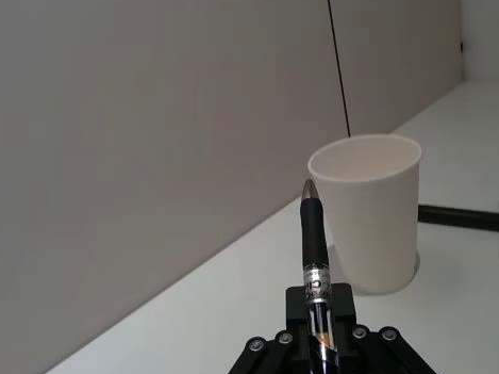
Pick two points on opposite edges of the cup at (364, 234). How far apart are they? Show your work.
Physical size ≈ 13.1 cm
Opposite edges: (364, 134), (364, 293)
Apparent size = 293 − 134 = 159 px
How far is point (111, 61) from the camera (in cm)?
33.6
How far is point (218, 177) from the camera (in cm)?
43.2
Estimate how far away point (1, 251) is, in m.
0.293
